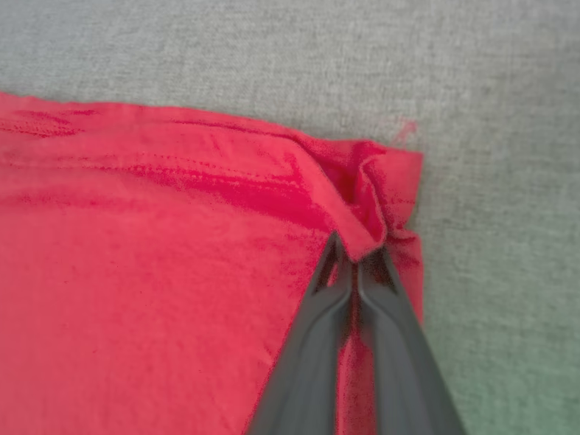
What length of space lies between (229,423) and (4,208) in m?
0.14

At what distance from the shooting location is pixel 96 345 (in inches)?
5.48

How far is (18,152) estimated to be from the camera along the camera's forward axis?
167 mm

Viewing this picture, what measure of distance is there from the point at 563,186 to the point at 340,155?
0.217ft

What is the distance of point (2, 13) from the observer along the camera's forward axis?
0.663 feet

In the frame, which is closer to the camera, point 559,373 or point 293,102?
point 559,373

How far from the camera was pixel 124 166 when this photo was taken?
147 mm

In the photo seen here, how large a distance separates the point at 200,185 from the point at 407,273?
0.08 m

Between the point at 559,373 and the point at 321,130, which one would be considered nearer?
the point at 559,373

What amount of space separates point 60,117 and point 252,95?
0.292ft

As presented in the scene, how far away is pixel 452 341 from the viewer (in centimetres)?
9.5

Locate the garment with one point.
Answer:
(102,289)

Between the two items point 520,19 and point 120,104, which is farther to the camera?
point 120,104

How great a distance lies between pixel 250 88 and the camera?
0.13 meters

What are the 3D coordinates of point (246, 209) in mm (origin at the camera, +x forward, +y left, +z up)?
(128, 15, 3)

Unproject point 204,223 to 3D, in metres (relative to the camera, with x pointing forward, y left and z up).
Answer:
(0.132, 0.029, -0.002)

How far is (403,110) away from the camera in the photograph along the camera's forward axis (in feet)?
0.36

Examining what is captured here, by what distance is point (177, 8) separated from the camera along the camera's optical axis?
0.15 meters
